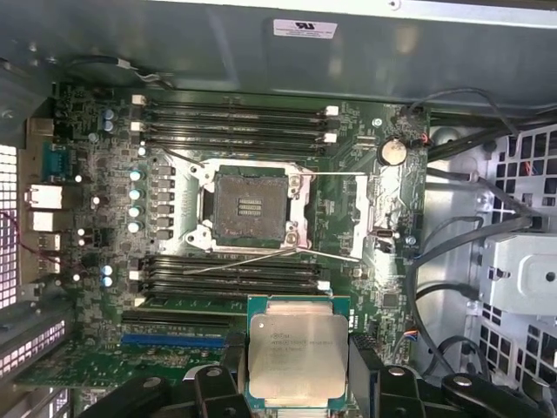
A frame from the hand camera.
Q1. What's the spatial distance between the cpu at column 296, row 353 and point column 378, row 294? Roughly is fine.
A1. 7 inches

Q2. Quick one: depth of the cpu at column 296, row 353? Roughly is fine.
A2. 6 inches

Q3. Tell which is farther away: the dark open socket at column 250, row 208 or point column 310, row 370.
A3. the dark open socket at column 250, row 208

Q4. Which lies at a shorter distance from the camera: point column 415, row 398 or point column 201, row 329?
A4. point column 415, row 398

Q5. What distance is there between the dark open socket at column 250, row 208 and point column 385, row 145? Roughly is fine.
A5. 5 inches

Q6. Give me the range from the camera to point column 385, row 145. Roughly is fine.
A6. 11 inches

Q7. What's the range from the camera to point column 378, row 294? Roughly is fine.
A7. 12 inches

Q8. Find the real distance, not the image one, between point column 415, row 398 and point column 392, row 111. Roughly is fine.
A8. 9 inches

